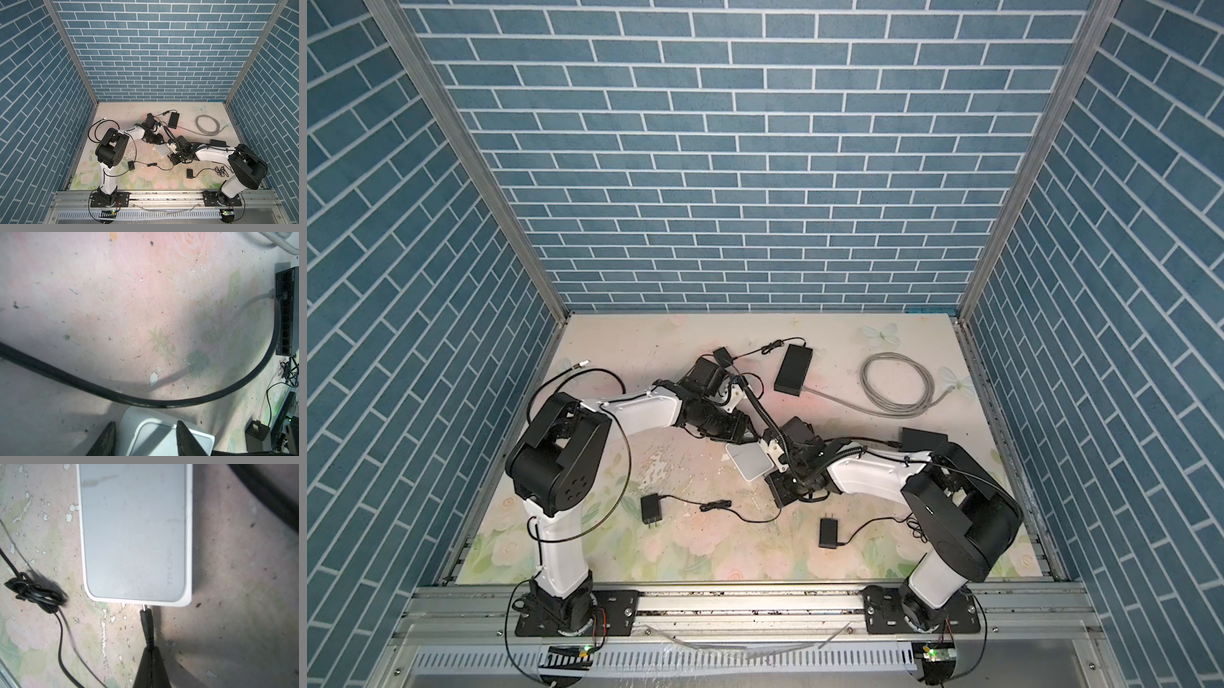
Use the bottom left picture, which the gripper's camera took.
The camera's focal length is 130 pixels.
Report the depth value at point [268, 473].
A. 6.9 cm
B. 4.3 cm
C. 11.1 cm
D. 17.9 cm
A

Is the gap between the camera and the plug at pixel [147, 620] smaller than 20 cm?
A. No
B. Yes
B

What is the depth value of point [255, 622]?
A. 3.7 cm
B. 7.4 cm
B

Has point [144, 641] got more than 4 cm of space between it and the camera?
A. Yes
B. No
A

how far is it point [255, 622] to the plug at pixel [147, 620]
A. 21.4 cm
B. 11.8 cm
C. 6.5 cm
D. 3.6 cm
C

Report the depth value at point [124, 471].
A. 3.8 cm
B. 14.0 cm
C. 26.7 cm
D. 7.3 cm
D

